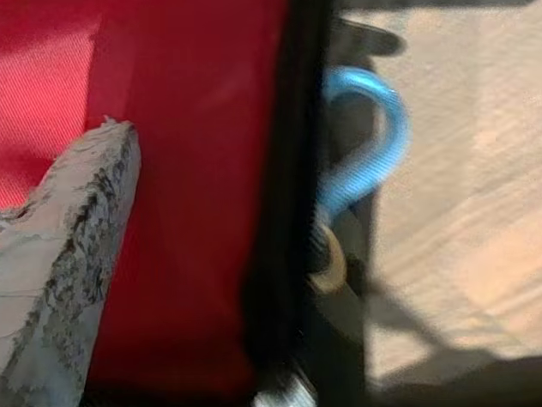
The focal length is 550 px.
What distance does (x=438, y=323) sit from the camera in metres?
0.378

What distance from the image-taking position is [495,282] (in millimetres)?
349

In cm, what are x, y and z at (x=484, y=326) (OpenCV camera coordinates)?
(15.1, 8.7, 38.2)

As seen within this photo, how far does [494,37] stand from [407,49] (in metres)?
0.038

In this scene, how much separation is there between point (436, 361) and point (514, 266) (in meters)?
0.112

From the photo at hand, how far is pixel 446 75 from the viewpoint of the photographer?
241 millimetres

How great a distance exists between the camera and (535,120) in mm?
259

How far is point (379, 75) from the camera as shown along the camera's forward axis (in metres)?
0.239

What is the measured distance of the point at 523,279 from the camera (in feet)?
1.137

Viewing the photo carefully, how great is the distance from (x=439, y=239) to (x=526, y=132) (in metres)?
0.083

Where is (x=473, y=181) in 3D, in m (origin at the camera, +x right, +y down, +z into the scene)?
(0.109, -0.012, 0.288)

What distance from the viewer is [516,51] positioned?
0.765 ft

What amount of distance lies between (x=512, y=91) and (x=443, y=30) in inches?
1.97

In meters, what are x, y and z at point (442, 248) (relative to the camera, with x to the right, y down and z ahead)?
(0.102, 0.027, 0.324)

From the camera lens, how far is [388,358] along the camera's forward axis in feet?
1.328

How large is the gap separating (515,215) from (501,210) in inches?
0.43

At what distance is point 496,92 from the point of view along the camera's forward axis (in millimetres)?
248
